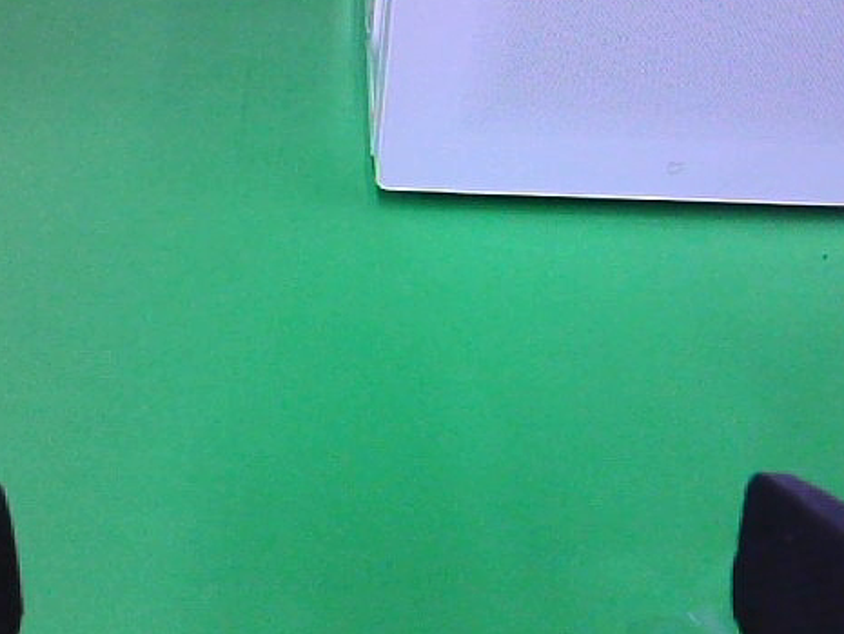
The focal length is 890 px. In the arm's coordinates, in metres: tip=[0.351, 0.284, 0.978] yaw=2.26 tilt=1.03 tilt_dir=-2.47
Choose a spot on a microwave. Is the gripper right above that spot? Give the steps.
Microwave: at (676, 59)
Going straight down, the gripper lands: below the image
Error right in the image ≈ 0.160 m
Error up in the image ≈ 0.341 m
Image right, in the arm's axes = (cos(yaw), sin(yaw)) = (cos(2.26), sin(2.26)) = (-0.636, 0.772)
Image up, in the arm's axes = (-sin(yaw), cos(yaw)) = (-0.772, -0.636)
Move = error right × image right + error up × image up = 0.160 × (-0.636, 0.772) + 0.341 × (-0.772, -0.636) = (-0.365, -0.093) m
New position = tip + move = (0.351, 0.284) + (-0.365, -0.093) = (-0.014, 0.191) m
Distance to move = √((-0.365)² + (-0.093)²) = 0.377 m
Lined up (within 0.02 m)? 0.377 ≥ 0.02, so no
